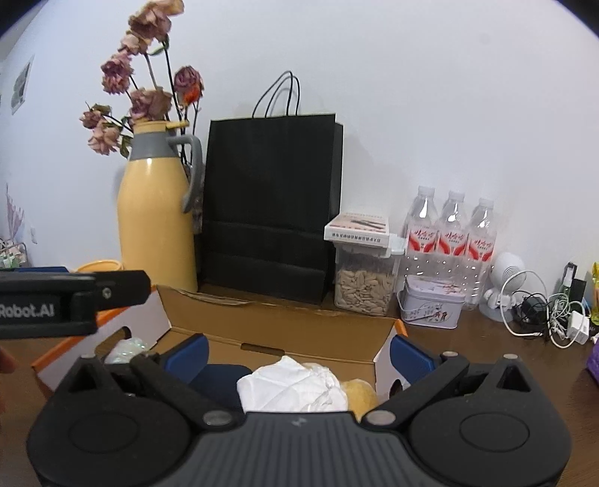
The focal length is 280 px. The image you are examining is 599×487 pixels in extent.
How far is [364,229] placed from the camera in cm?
40.7

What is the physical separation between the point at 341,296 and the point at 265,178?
245mm

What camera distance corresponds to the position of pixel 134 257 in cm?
40.3

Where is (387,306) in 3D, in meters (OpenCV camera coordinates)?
(0.148, 0.062, 0.455)

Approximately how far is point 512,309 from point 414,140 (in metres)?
0.410

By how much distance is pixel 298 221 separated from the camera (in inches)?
18.48

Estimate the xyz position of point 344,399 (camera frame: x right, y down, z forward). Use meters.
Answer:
(0.033, 0.097, 0.193)

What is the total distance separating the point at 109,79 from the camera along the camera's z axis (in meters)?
0.382

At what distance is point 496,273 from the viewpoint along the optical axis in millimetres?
452

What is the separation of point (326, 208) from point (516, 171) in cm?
41.9

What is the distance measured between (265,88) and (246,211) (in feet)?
0.954

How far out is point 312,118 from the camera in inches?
15.97

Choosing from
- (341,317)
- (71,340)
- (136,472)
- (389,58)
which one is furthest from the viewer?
(389,58)

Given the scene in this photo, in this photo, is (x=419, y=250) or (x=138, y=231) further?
(x=419, y=250)

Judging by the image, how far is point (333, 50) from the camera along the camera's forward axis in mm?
445

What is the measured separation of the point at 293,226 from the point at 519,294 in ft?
1.617

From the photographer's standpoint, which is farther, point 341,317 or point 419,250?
point 419,250

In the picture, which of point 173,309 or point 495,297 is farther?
point 495,297

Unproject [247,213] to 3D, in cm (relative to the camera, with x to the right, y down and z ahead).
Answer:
(-9.7, -10.5, 49.8)

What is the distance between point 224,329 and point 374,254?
247mm

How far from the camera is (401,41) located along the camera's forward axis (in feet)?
1.305

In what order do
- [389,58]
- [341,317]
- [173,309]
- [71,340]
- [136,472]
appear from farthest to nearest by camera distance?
[389,58], [173,309], [341,317], [71,340], [136,472]

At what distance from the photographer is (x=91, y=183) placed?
0.747 m
